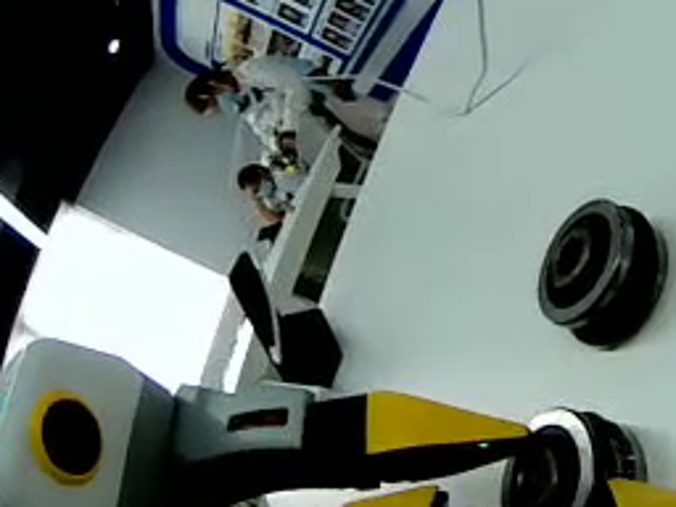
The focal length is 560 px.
between the surface at column 598, row 178 and the surface at column 175, row 138 which is further from camera
surface at column 175, row 138
between the surface at column 349, row 170 and the surface at column 376, row 43 which is further from camera
surface at column 376, row 43
between the surface at column 114, row 328 and the surface at column 347, row 172 which is further from camera
surface at column 114, row 328
What's the depth to the surface at column 228, row 133? I need it in metres. Digits only.
4.56
How far apart are the surface at column 349, row 170 and the surface at column 228, row 133 in real space, point to point? I need it in metres. Digits only.
2.47
